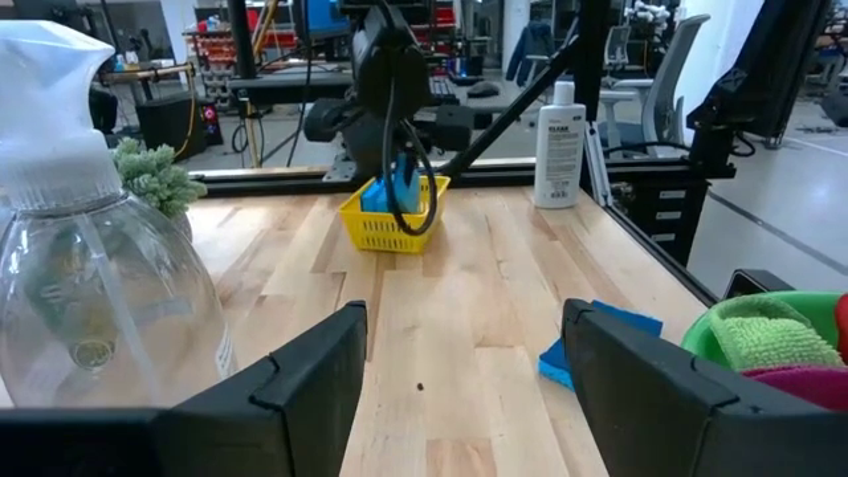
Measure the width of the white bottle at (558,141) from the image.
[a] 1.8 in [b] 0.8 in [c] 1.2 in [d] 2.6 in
d
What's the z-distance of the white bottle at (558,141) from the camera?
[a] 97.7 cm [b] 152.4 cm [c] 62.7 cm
c
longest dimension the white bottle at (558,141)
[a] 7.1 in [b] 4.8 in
a
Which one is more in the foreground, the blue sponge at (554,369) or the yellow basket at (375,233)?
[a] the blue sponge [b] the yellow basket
a
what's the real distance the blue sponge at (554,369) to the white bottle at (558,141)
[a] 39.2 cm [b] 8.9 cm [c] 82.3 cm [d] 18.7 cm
a
